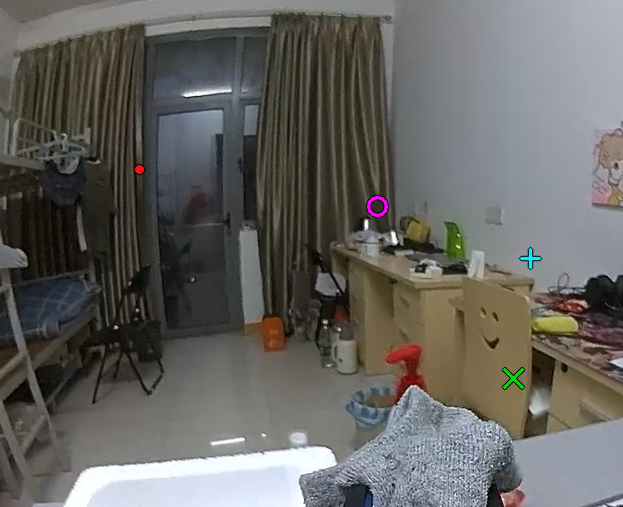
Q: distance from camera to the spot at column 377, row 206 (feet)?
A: 12.9
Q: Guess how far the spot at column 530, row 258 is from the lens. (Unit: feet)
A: 6.5
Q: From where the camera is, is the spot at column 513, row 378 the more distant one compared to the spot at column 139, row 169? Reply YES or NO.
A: NO
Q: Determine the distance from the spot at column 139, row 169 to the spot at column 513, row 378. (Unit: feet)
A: 11.2
